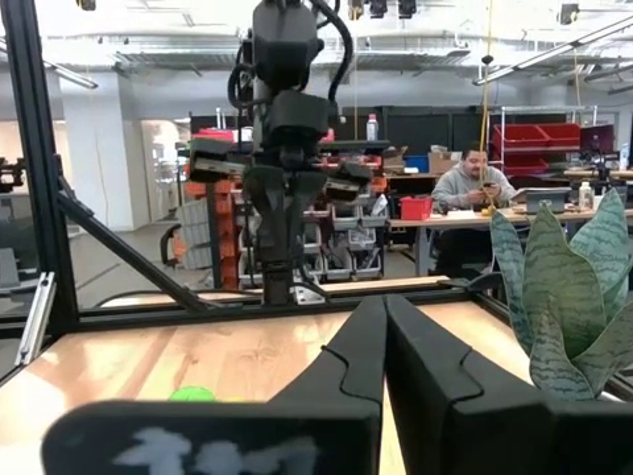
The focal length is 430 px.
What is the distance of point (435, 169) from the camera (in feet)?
16.169

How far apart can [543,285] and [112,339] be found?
670mm

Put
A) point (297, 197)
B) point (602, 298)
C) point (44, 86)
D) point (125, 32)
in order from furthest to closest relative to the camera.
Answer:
point (125, 32)
point (44, 86)
point (297, 197)
point (602, 298)

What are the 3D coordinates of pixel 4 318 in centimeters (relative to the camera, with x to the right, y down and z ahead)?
(-54.8, 14.3, 77.0)

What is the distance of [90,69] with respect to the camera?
522.6 cm

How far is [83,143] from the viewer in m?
5.284

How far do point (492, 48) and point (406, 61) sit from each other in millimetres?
1100

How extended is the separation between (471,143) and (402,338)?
5719 millimetres

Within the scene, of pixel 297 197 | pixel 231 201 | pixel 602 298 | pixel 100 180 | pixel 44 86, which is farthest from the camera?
pixel 100 180

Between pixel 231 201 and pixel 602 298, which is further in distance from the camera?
pixel 231 201

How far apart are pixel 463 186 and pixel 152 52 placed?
4.039m

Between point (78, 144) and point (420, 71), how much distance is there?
431.5cm

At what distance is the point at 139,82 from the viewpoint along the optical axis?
5.375 meters

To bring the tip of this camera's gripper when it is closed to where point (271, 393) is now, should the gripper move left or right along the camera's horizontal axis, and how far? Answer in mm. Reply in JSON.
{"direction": "left", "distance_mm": 72}

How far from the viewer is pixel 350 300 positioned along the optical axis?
0.822 m

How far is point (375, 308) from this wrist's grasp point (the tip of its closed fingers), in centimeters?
1.5

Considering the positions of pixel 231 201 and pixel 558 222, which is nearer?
pixel 558 222

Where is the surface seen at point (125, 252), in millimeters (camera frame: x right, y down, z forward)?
(-326, 26, 745)

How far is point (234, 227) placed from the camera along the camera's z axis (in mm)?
3126

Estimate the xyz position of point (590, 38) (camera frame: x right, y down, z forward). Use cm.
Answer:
(331.4, -240.2, 490.5)

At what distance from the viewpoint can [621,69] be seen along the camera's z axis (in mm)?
5158

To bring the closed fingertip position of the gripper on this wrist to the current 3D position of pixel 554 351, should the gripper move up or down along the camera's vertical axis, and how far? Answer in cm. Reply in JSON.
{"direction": "down", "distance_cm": 6.3}

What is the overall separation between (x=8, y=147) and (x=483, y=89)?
562.8 centimetres

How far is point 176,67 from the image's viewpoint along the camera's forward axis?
5.394 meters

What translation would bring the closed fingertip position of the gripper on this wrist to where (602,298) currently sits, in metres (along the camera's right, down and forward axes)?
(0.173, 0.022, 0.161)

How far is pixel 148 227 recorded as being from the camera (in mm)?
5536

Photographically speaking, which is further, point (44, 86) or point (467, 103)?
point (467, 103)
